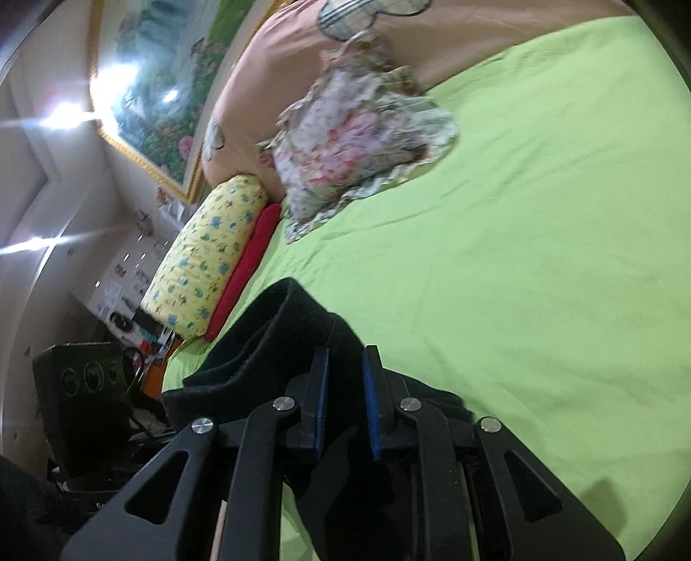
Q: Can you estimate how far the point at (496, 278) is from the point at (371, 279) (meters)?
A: About 0.166 meters.
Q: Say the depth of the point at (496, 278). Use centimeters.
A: Looks like 17.4 centimeters.
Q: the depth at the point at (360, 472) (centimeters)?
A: About 10.1 centimeters from the camera.
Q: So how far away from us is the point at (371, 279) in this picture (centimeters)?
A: 31.9 centimeters.
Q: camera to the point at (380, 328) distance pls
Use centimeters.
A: 26.1 centimeters.
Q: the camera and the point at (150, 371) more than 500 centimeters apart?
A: No.
